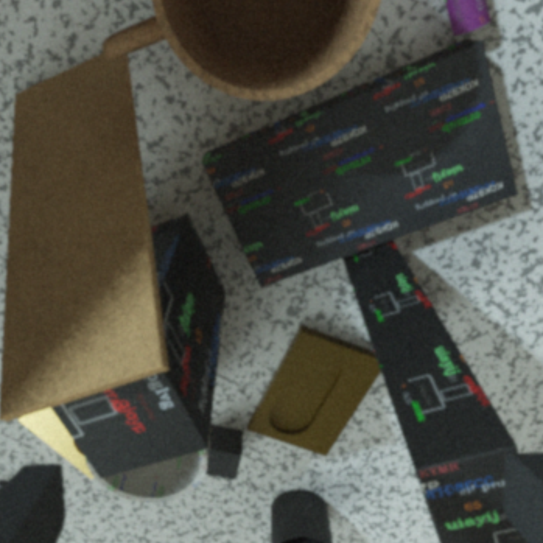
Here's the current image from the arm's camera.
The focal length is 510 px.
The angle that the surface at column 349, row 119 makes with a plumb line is 90°.
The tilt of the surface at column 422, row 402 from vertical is 0°.
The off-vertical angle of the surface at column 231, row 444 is 0°.
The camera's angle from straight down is 27°.
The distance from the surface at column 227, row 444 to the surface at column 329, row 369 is 0.109 m.
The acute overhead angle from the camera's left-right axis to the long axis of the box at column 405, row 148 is 22°.
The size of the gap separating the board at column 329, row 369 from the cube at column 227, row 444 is 0.009 m.
